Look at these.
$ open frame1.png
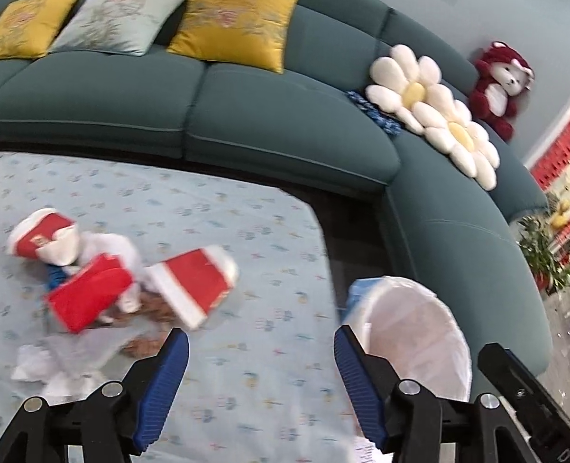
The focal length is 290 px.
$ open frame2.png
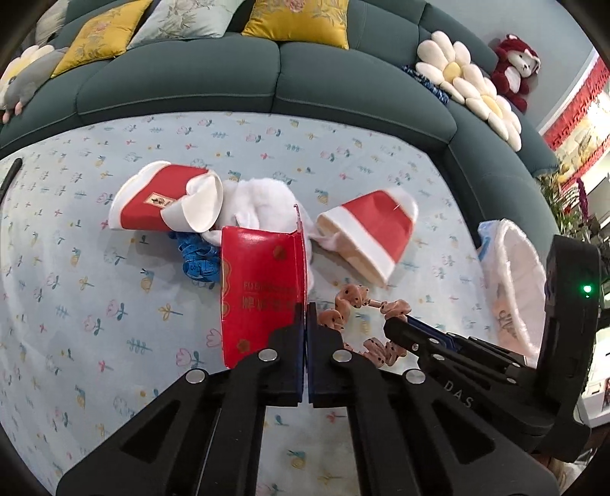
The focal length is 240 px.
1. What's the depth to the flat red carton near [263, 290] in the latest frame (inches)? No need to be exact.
approximately 6 inches
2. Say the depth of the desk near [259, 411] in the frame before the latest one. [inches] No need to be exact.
approximately 11 inches
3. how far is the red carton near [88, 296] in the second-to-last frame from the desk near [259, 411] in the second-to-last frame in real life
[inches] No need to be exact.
approximately 9 inches
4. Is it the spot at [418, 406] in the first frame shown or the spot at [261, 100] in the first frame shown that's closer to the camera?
the spot at [418, 406] in the first frame shown
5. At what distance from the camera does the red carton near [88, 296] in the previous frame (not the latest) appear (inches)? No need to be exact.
approximately 9 inches
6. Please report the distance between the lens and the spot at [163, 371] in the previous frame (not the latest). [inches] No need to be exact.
approximately 3 inches
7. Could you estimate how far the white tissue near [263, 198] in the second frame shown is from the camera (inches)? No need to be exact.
approximately 8 inches
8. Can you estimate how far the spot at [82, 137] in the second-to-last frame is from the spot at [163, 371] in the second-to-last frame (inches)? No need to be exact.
approximately 34 inches
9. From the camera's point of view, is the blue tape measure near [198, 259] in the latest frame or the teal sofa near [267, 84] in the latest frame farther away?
the teal sofa
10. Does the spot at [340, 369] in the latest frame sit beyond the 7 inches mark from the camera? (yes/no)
no
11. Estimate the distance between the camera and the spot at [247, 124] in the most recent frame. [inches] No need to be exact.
approximately 11 inches
